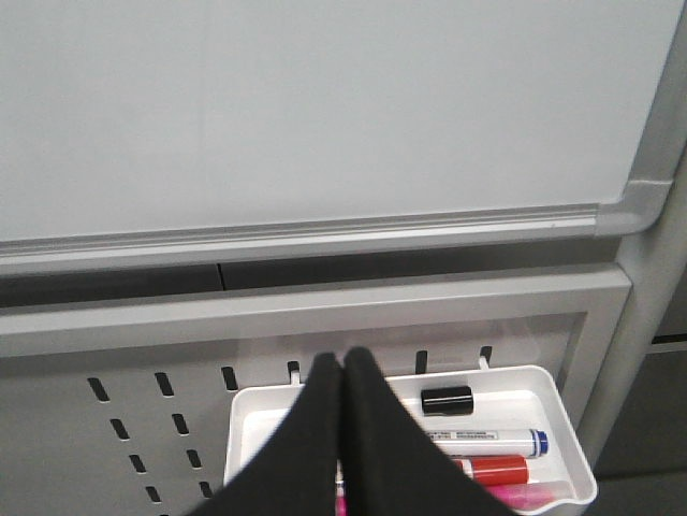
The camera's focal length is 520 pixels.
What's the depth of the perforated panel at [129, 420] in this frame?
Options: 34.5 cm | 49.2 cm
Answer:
34.5 cm
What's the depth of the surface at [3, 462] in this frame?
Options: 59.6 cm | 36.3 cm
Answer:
36.3 cm
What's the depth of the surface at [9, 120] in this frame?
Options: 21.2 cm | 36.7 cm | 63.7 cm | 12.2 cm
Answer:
21.2 cm
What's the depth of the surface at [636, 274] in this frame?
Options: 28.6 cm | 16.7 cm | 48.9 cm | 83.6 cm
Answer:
28.6 cm
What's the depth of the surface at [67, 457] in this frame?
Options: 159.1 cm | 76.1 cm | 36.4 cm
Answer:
36.4 cm
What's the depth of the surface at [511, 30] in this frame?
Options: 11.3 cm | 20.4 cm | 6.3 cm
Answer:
20.4 cm
